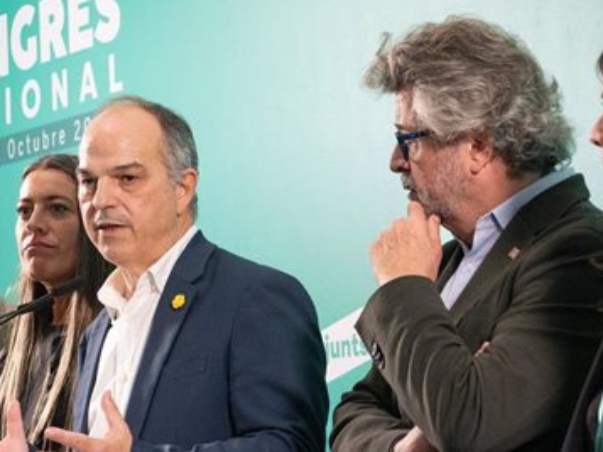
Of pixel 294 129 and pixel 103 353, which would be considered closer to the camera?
pixel 103 353

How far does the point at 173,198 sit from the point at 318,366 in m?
0.48

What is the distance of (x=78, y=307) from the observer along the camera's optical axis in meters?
3.67

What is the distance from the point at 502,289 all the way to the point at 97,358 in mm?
982

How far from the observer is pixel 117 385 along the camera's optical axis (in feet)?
10.2

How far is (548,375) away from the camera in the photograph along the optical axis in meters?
2.48

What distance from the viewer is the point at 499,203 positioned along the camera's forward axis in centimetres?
276

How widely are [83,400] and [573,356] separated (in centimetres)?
111

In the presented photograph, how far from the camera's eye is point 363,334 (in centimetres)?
261

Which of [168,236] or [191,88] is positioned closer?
[168,236]

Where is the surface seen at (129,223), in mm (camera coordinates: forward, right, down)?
(3146, -350, -5)

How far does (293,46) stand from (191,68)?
544 millimetres

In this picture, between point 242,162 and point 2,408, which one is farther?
point 242,162

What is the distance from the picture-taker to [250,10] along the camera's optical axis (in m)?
4.96

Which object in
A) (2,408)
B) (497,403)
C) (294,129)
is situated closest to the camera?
(497,403)

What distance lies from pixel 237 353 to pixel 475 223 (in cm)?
53

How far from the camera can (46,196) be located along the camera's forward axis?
398 cm

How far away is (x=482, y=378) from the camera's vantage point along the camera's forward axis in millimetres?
2418

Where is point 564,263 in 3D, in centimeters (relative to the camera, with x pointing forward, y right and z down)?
(255, 43, 6)

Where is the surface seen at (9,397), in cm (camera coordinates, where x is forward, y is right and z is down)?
(372, -71, 41)

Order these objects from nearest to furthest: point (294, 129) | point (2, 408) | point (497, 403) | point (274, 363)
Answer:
point (497, 403), point (274, 363), point (2, 408), point (294, 129)

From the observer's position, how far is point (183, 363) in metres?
2.97

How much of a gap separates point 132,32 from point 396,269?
3.06m
